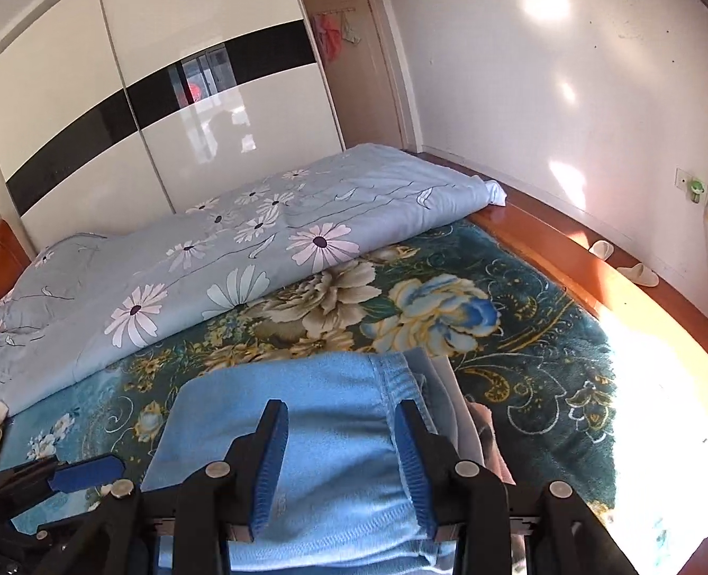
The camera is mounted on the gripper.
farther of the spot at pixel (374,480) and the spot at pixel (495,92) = spot at pixel (495,92)
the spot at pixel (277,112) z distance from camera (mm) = 1564
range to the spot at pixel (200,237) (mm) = 976
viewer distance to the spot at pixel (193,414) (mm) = 210
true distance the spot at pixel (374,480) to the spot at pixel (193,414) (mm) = 151
